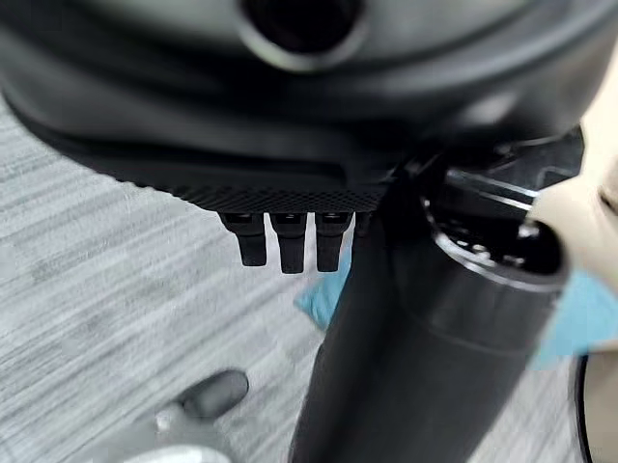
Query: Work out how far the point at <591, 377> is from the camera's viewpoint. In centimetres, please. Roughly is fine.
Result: 76 cm.
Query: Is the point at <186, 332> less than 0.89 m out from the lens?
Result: Yep.
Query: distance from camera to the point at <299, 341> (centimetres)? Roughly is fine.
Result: 63 cm.
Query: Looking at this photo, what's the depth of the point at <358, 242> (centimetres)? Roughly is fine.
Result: 8 cm.
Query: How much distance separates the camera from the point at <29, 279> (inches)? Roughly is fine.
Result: 21 in.
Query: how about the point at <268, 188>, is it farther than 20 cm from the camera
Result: Nope.
